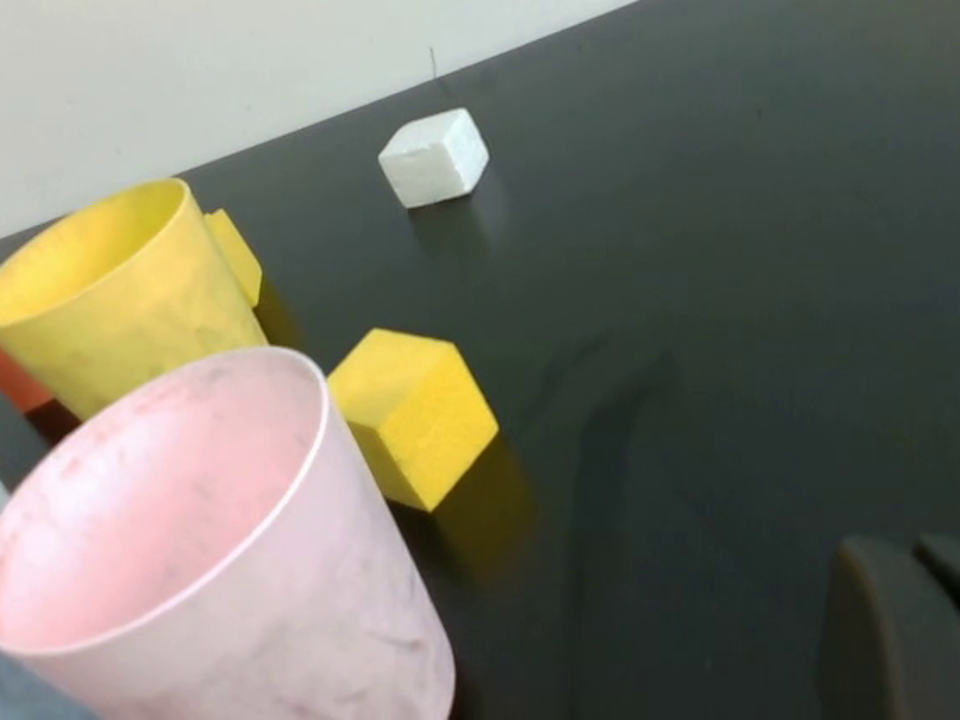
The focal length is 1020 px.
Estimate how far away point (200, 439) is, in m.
0.25
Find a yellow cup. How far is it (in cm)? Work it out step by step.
Pixel: (122, 292)
Endpoints: (5, 350), (223, 254)
Size in the image = sqrt((223 - 5)^2 + (350 - 254)^2) = 238 px
True size: about 7.6 cm
Depth = focal length * true size / size in the image = 1020 * 7.6 / 238 = 32.6 cm
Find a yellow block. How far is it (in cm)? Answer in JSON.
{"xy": [413, 405], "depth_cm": 26.5}
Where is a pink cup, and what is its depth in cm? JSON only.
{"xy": [100, 592], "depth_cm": 23.3}
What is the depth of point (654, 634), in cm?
21.4
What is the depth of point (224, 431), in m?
0.25
